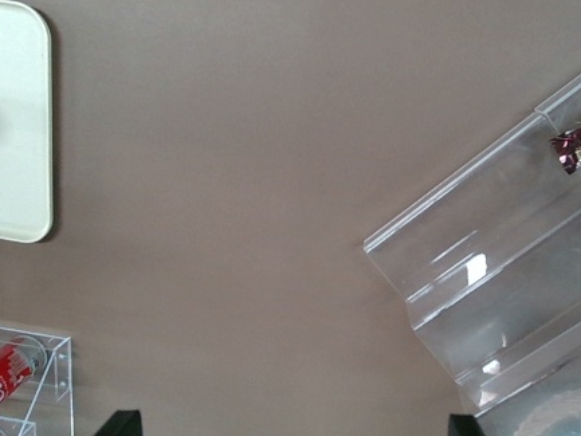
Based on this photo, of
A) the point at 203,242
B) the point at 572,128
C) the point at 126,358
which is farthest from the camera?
the point at 126,358

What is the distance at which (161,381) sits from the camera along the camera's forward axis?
69.4 cm

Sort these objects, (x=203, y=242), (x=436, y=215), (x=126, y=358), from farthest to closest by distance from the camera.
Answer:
(x=126, y=358), (x=203, y=242), (x=436, y=215)

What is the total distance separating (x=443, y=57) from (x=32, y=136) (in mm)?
451

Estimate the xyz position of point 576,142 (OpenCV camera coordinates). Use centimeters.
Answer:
(26.8, -7.1, 48.1)

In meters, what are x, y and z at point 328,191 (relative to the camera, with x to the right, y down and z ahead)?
(0.042, -0.029, 0.587)

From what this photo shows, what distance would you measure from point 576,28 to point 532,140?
0.113 meters

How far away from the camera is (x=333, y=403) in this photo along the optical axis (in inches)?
26.14

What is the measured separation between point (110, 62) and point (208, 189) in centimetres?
16.4

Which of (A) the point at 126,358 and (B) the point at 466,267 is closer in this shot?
(B) the point at 466,267

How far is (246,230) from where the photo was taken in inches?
24.17

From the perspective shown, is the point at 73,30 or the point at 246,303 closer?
the point at 73,30

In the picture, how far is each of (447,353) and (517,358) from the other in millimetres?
79

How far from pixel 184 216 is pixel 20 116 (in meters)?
0.204

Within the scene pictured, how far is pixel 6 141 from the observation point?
2.064 feet

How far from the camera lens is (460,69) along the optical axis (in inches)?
20.94

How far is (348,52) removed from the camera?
0.543 metres

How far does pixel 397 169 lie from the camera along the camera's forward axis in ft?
1.869

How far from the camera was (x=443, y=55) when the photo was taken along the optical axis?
1.742 ft

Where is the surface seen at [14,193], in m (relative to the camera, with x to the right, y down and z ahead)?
(-0.314, -0.027, 0.646)

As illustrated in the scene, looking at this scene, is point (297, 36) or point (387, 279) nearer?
point (297, 36)

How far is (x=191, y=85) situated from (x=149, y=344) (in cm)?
32.2

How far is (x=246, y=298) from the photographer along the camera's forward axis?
638 millimetres
